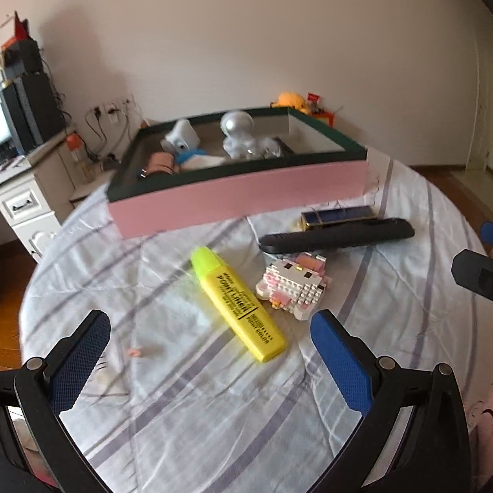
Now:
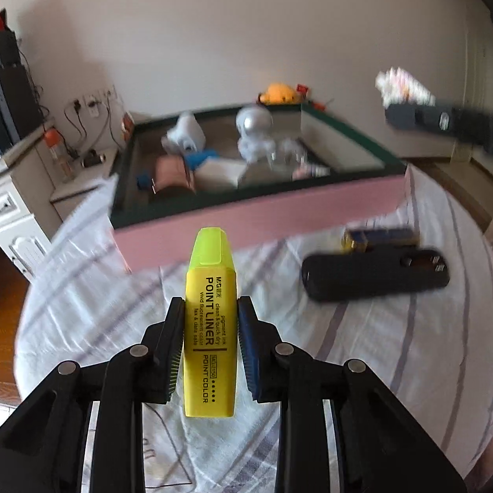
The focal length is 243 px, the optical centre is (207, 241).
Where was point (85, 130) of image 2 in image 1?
[104, 135]
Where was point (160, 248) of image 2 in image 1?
[142, 217]
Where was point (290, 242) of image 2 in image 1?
[250, 218]
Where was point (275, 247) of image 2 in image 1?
[236, 220]
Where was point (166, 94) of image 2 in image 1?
[181, 103]
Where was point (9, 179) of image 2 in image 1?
[32, 177]
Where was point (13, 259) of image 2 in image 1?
[32, 252]
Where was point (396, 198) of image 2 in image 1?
[361, 184]
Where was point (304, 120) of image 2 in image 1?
[291, 123]
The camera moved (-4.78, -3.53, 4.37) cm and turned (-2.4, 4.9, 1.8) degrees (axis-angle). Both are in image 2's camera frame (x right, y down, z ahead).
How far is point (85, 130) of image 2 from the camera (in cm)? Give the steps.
Match in image 1: (104, 135)
Lens distortion: too large to triangulate
Depth by eye ≈ 103.6 cm
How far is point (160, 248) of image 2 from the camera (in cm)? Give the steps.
Match in image 1: (142, 217)
Lens distortion: small
Corrected for the turn = (142, 217) rotated by (2.4, -4.9, -1.8) degrees = (118, 208)
Parallax in x = 118 - 160 = -42 px
Pixels from centre = 118 - 207 = -89 px
Depth = (focal length × move right - pixels from centre × move ahead) / parallax = (243 × (-4.78) - (-89) × 4.37) / (-42) = (-1161.54 - (-388.93)) / (-42) = -772.61 / (-42) = 18.4 cm
